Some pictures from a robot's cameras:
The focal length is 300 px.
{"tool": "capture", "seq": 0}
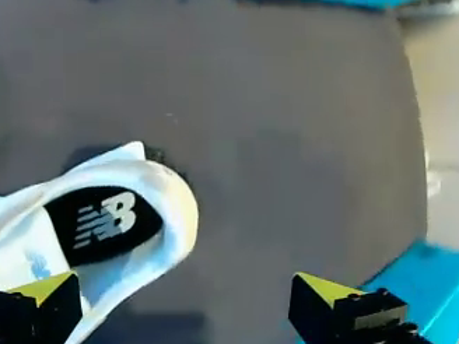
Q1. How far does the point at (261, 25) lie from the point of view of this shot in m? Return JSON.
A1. {"result_m": 0.297}

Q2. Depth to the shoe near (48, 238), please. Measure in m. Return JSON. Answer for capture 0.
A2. {"result_m": 0.140}

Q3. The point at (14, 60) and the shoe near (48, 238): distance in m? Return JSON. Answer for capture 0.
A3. {"result_m": 0.174}

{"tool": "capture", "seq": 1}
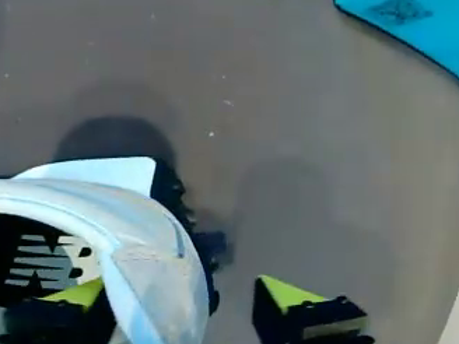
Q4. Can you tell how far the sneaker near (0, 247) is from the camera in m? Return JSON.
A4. {"result_m": 0.102}

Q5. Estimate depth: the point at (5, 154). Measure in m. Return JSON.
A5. {"result_m": 0.135}

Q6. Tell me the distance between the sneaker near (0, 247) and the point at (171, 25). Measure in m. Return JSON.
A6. {"result_m": 0.155}

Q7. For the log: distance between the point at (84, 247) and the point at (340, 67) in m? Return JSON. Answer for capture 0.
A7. {"result_m": 0.352}

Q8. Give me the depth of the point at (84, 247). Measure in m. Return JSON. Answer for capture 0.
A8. {"result_m": 0.197}

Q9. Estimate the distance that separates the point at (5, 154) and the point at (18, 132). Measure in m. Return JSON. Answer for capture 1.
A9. {"result_m": 0.016}

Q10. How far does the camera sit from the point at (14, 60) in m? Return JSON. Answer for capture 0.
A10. {"result_m": 0.197}

